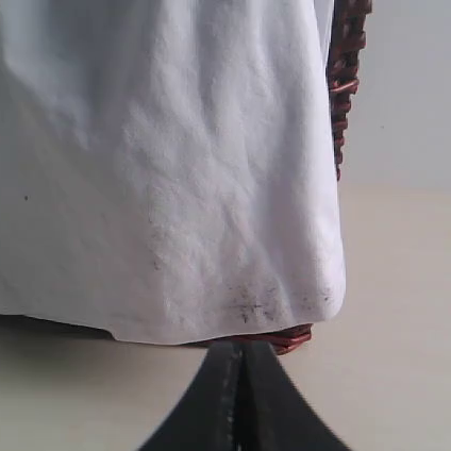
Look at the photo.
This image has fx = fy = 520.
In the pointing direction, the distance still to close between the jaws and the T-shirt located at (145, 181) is 157 millimetres.
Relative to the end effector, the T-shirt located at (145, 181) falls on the left.
